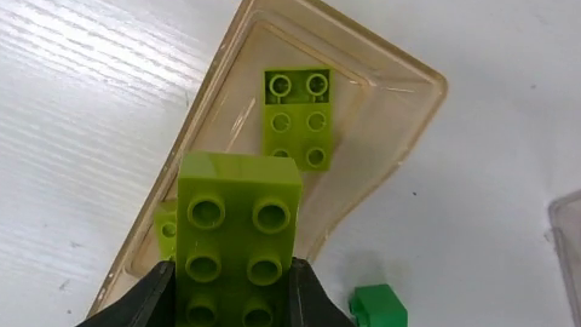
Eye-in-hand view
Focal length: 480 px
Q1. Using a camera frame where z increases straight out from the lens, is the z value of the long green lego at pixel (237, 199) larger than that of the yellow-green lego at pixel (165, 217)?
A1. no

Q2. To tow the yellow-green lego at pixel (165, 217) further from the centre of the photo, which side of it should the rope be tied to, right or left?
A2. left

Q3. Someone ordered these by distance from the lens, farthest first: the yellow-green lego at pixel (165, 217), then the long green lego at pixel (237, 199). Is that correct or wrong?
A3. correct

